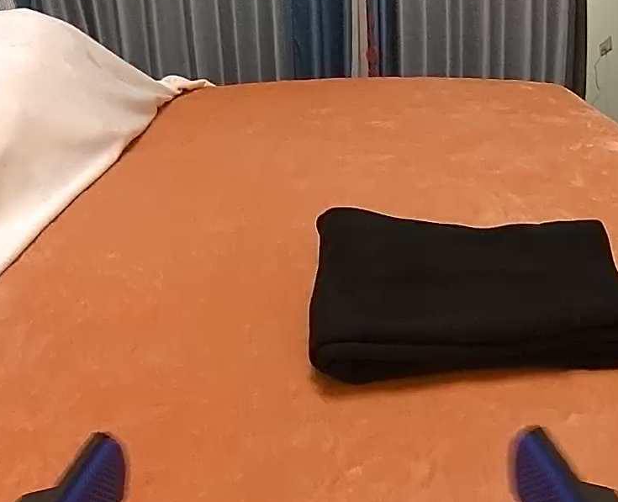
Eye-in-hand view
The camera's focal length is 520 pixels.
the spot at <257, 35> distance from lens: 82.2 inches
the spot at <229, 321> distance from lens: 20.3 inches
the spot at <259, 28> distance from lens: 81.7 inches
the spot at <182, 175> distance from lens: 36.4 inches
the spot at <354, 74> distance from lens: 82.9 inches
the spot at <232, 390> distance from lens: 16.8 inches
